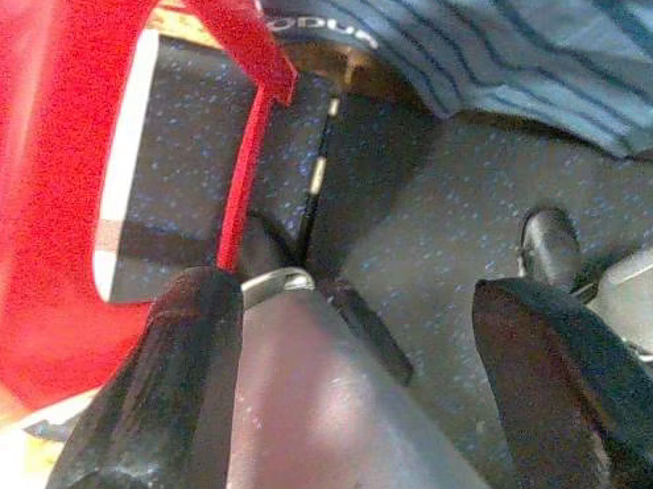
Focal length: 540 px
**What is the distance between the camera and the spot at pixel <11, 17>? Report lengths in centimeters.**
17.8 centimeters

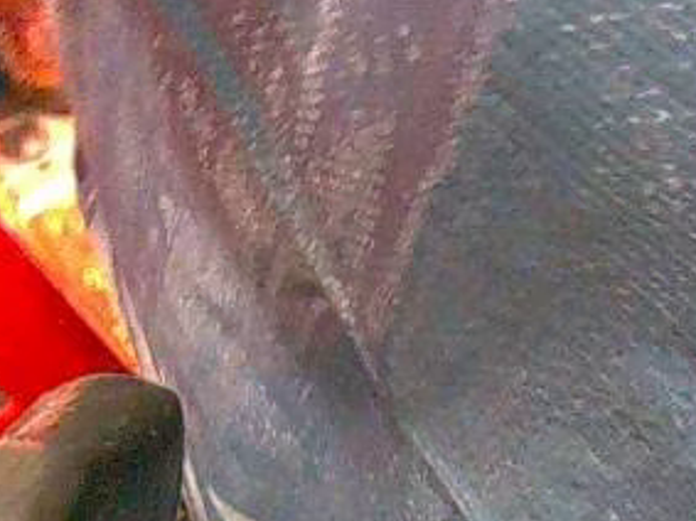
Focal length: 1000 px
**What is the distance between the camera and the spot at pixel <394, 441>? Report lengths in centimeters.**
21.7 centimeters

